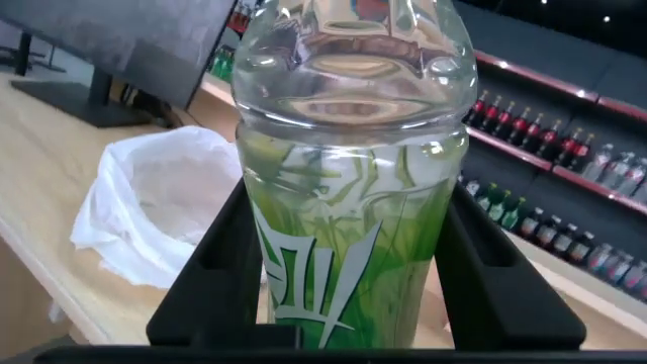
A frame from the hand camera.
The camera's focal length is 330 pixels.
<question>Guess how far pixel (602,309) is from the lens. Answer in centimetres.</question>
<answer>46.5cm</answer>
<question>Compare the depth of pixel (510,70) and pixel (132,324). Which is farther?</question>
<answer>pixel (510,70)</answer>
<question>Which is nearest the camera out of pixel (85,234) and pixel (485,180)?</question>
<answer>pixel (85,234)</answer>
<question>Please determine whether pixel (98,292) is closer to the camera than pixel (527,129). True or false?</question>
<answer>true</answer>
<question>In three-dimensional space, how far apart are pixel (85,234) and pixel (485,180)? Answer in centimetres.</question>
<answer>216.4cm</answer>
